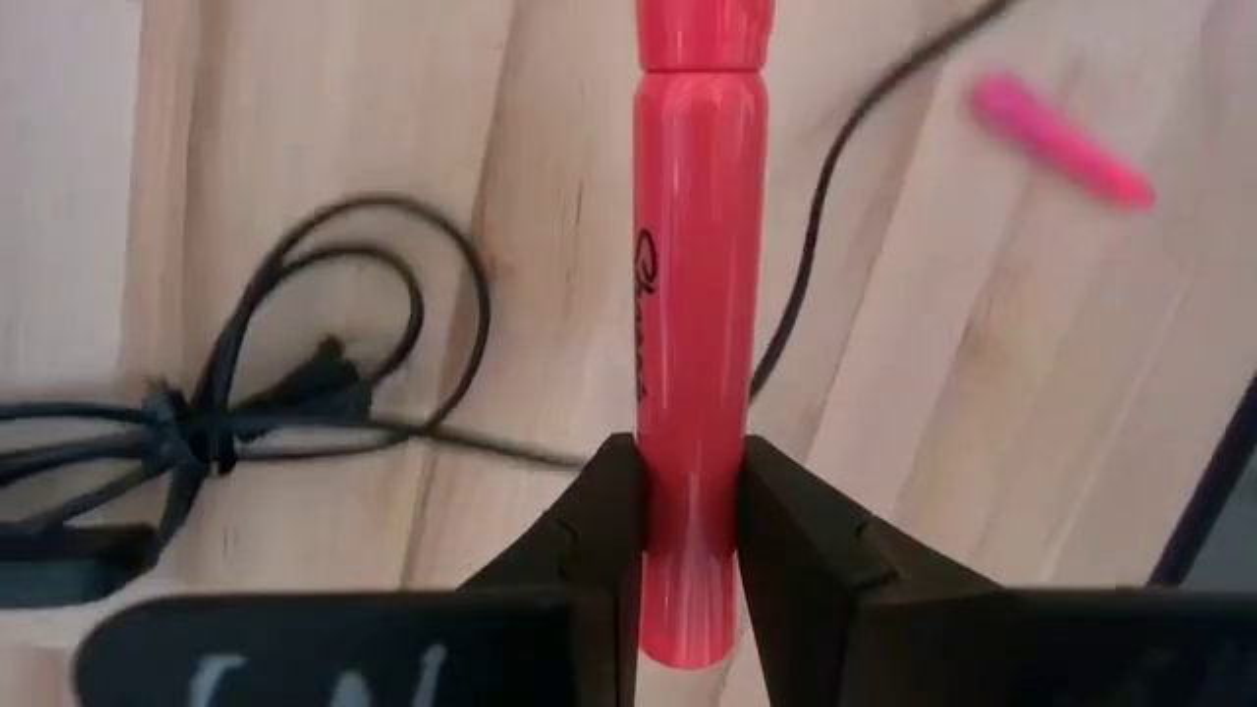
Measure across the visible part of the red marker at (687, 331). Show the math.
Physical size ≈ 1.5 cm
Opposite edges: (636, 330), (750, 334)
Size in pixels = √((750 − 636)² + (334 − 330)²) = 114 px
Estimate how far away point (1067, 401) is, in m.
0.262
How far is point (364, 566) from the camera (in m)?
0.225
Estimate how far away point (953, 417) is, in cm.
25.3
